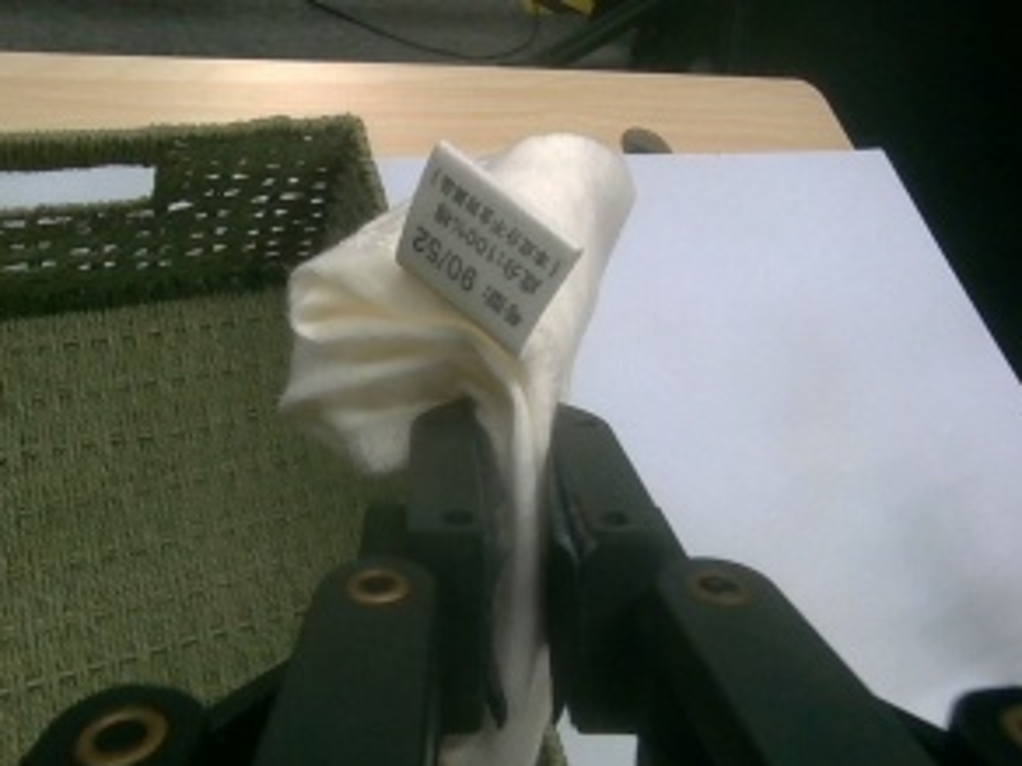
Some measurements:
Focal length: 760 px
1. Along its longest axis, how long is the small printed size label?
0.8 in
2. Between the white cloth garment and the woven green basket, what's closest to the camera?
The white cloth garment
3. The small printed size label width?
0.6 in
